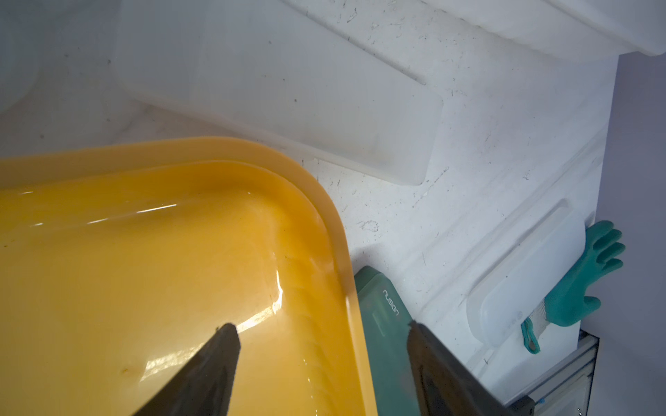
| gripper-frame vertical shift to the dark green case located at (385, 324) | Down by 77 mm |
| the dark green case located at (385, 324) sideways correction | Right by 46 mm |
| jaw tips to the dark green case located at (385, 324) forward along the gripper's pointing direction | 65 mm |
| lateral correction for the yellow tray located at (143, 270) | Left by 107 mm |
